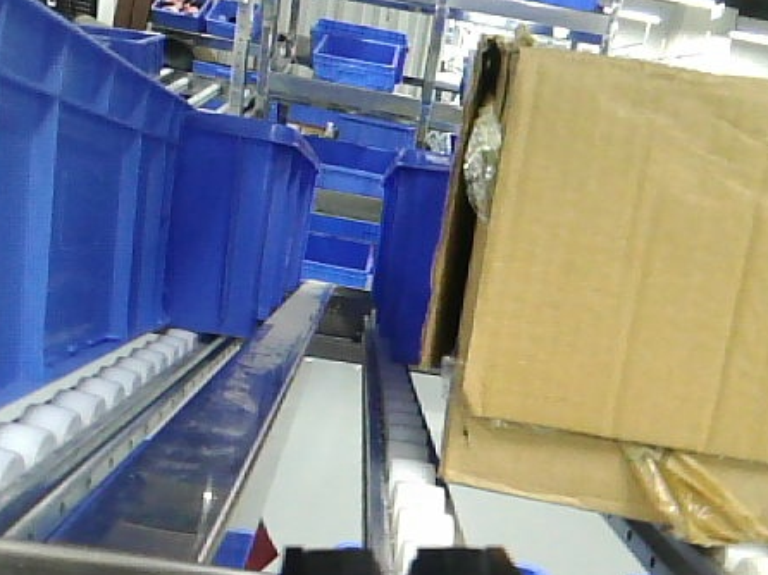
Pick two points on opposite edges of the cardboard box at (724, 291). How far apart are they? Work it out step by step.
Actual size ~ 20.9 cm
Edge pixels: (689, 540), (755, 79)
Size in pixels = sqrt((755 - 689)**2 + (540 - 79)**2) = 466 px
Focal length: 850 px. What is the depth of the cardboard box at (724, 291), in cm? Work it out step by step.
Depth = focal length * actual size / size in pixels = 850 * 20.9 / 466 = 38.1 cm
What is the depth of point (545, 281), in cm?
39.8
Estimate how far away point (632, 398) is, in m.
0.403
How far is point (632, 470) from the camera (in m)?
0.415
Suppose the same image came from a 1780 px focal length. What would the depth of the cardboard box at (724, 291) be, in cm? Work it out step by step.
Depth = focal length * actual size / size in pixels = 1780 * 20.9 / 466 = 79.8 cm
